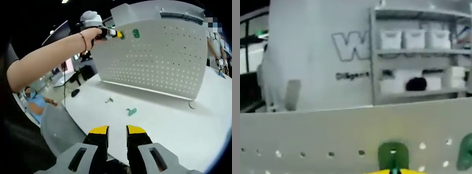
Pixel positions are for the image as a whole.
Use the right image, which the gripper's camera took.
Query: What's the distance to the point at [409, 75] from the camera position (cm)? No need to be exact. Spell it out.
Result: Two hundred thirty centimetres
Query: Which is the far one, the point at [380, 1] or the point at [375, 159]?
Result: The point at [380, 1]
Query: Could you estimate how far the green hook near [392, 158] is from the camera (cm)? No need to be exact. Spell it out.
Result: Twelve centimetres
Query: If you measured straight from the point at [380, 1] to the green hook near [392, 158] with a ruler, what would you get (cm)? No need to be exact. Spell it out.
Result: Two hundred ten centimetres
